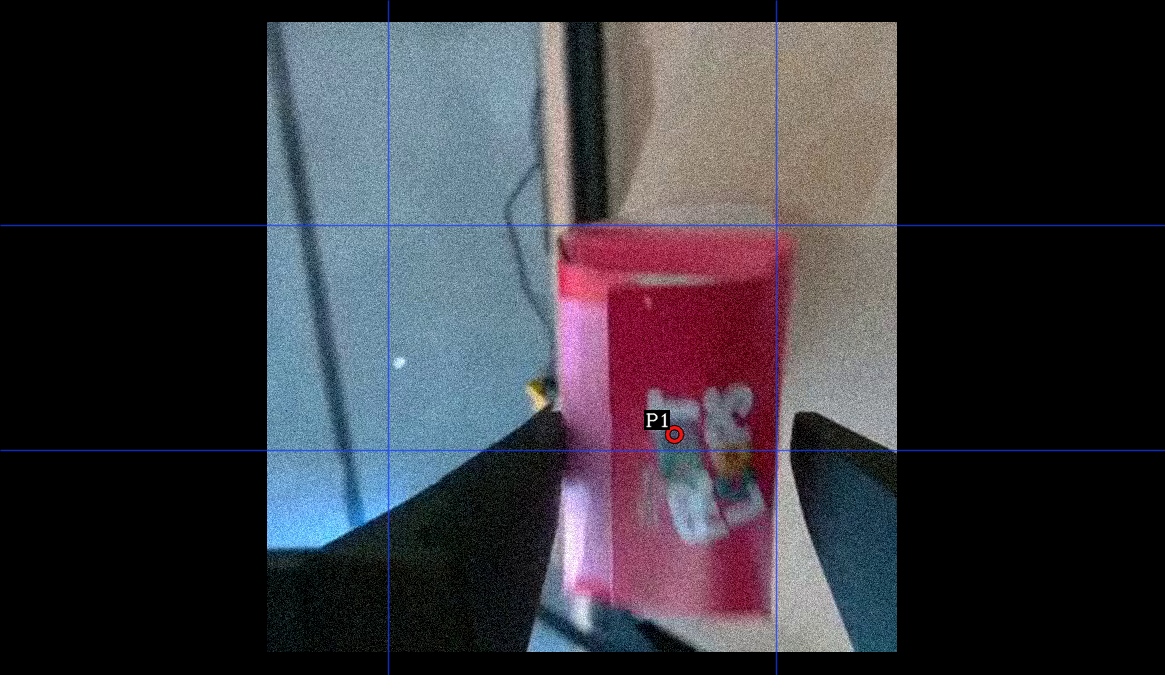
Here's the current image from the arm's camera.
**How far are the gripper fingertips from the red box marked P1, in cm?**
approximately 2.0 cm

